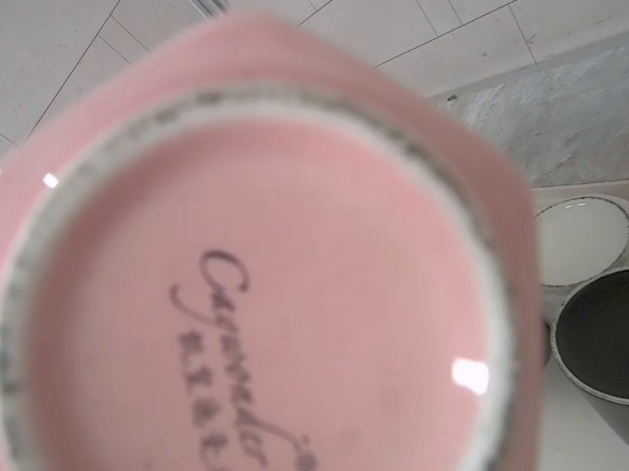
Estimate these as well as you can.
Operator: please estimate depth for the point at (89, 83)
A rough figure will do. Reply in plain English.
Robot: Its depth is about 656 millimetres.
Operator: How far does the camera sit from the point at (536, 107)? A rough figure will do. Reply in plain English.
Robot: 531 millimetres from the camera.
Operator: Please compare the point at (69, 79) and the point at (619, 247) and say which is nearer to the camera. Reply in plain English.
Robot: Looks like the point at (619, 247).
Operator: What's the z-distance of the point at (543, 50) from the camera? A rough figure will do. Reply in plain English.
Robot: The depth is 584 millimetres.
